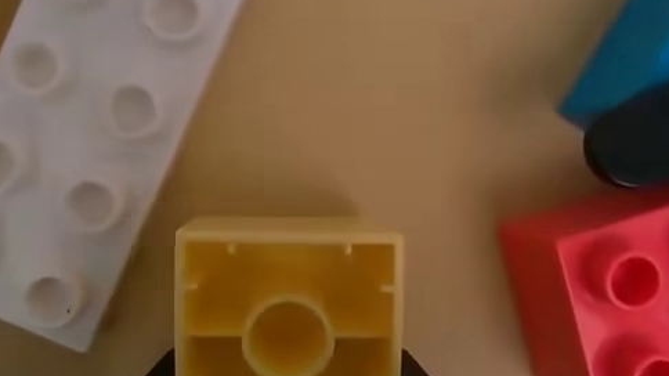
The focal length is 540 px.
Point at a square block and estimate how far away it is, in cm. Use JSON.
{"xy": [289, 303], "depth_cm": 7.8}
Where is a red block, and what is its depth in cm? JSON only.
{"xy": [606, 268], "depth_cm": 7.9}
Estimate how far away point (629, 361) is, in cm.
8.1
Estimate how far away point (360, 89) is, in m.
0.099
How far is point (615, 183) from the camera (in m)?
0.076
